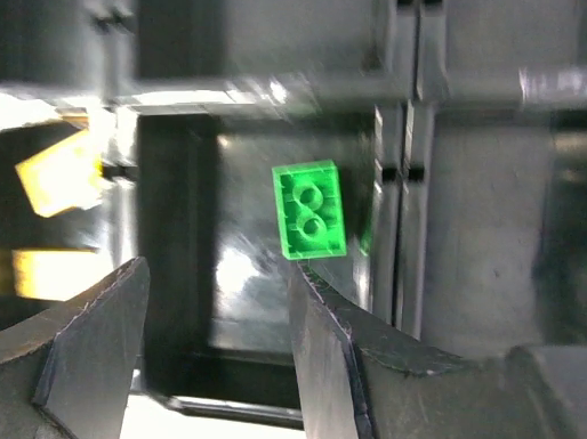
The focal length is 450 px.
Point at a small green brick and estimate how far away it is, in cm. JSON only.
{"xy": [312, 211], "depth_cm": 23.1}
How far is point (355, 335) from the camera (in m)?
0.084
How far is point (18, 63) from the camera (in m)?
0.281
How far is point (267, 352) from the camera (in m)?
0.271
